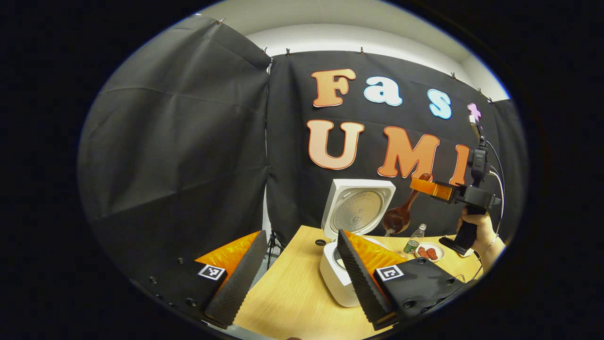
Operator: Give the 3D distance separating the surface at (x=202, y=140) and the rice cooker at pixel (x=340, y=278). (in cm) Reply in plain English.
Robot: 73.7 centimetres
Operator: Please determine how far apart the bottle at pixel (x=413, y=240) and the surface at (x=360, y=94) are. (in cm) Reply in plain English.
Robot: Close to 90.4 centimetres.
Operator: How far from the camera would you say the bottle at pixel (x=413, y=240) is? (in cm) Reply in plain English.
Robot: That's 44.5 centimetres.
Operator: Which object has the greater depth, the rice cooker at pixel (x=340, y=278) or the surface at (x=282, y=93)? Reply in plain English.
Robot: Probably the surface at (x=282, y=93).
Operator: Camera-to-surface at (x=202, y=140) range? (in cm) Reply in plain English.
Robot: 51.6 centimetres from the camera.
